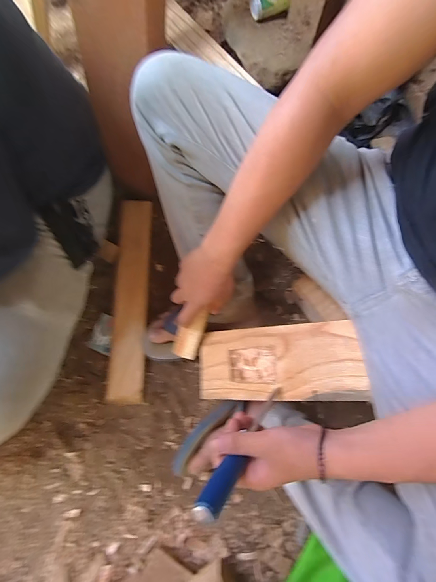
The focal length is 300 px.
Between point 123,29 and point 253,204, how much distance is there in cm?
32.4

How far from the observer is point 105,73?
1.559ft

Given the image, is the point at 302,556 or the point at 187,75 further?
the point at 302,556

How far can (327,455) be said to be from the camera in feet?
0.943

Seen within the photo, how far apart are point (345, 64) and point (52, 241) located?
1.490ft

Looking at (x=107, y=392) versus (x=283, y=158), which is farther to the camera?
(x=107, y=392)

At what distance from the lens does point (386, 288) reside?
1.099 ft

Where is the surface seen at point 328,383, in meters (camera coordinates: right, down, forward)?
(0.160, 0.135, 0.431)

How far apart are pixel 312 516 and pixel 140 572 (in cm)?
34.9

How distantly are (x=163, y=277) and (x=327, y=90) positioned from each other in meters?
0.476

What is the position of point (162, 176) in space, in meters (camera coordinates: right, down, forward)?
(-0.084, -0.171, 0.443)

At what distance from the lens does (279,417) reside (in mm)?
509

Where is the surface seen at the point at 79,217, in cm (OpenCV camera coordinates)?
(-25.1, -13.2, 53.6)

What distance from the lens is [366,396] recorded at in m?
0.414

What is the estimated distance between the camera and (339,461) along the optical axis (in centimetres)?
28.5

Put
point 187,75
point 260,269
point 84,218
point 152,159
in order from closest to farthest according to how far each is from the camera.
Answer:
1. point 187,75
2. point 152,159
3. point 84,218
4. point 260,269

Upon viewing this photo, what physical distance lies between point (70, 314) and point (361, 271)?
1.443 ft

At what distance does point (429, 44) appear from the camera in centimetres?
21.2

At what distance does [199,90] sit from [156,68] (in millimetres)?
59

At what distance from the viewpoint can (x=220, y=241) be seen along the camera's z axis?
379 millimetres

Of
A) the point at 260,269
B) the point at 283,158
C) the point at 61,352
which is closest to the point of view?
the point at 283,158

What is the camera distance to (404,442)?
0.274 m

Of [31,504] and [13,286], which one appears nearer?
[13,286]
